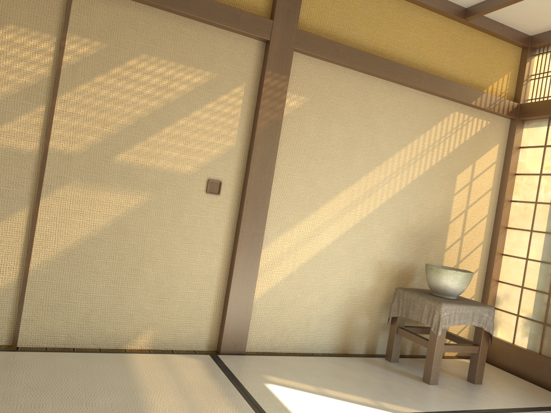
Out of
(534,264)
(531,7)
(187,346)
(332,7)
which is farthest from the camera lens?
(534,264)

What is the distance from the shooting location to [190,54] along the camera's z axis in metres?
3.19

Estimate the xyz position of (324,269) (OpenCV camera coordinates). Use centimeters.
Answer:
(38, 49, 372)

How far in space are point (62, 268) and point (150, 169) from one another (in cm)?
82

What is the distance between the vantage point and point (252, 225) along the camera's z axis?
3.37 metres

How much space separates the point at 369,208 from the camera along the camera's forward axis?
3858 mm

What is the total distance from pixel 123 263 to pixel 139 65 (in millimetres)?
1280

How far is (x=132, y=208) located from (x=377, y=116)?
203 cm

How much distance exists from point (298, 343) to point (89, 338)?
1.51 meters

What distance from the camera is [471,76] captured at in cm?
420

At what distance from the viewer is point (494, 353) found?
14.0 feet

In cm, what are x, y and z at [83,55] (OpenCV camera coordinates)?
(-118, -93, 293)

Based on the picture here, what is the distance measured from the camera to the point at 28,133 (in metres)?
2.86

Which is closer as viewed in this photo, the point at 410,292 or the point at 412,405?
the point at 412,405

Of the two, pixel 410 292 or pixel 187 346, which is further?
pixel 410 292

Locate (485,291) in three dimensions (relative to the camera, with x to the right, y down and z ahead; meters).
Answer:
(1.94, 0.78, 4.41)

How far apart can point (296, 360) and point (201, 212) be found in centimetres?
127

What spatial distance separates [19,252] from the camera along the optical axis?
2.88 meters

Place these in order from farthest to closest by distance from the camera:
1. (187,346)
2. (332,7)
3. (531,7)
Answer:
1. (531,7)
2. (332,7)
3. (187,346)

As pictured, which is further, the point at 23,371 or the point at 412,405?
the point at 412,405

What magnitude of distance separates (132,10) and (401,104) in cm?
217

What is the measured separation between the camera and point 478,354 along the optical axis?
11.7 ft

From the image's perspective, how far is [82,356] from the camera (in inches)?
113
